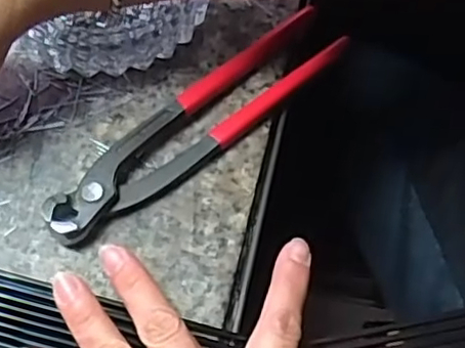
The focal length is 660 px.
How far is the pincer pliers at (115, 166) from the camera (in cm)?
35.1
